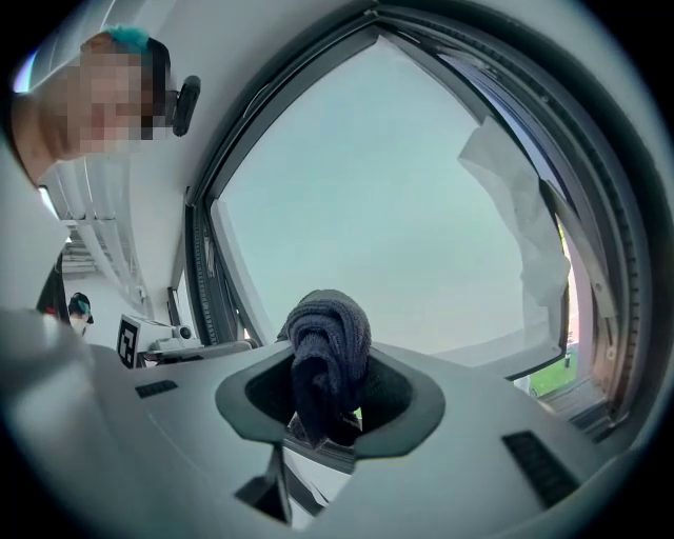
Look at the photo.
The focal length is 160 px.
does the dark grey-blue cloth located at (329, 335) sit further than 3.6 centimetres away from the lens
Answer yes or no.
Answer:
yes
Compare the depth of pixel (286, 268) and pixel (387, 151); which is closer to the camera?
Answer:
Pixel (387, 151) is nearer.
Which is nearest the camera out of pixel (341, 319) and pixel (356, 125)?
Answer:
That's pixel (341, 319).
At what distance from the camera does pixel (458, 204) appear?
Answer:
20.8 centimetres from the camera.
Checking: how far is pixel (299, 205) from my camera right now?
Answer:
Estimated at 35.9 centimetres.
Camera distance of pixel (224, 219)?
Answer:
Somewhere near 51.7 centimetres.
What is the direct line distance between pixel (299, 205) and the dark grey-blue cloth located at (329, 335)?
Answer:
It comes to 34.2 centimetres.
